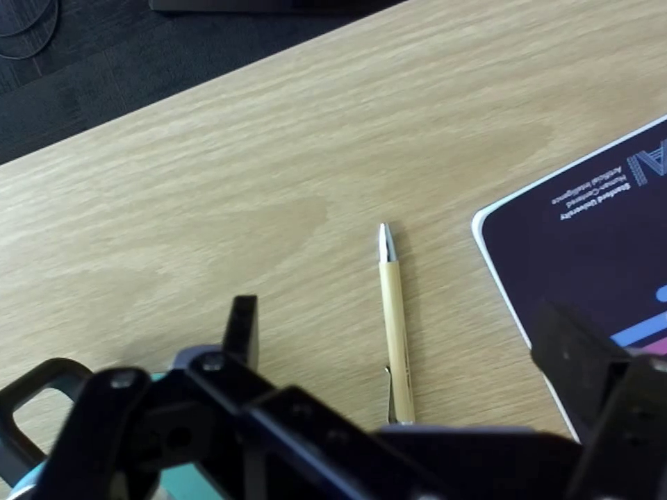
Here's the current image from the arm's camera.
I'd like the distance from the camera to the pencil at (394,319). Report lengths in centimetres.
Answer:
29.1
I'd like the distance from the camera to the point at (394,57). Report lengths in centimetres.
Answer:
27.9
I'd like the distance from the camera to the point at (80,417). Report lengths in centimetres.
Answer:
9.3
I'd like the distance from the camera to the point at (600,248). Report lengths in centimetres.
Answer:
28.4
I'd like the distance from the camera to the point at (92,381). Report lengths in centimetres.
Answer:
10.4
I'd like the distance from the camera to the point at (53,457). Report lengths in centimetres.
Answer:
8.3
camera to the point at (615,246) longer than camera to the point at (251,38)? (yes/no)
Answer:
no
Distance, the pencil at (394,319) to the point at (53,457) in centimetres?
Answer:
22.4
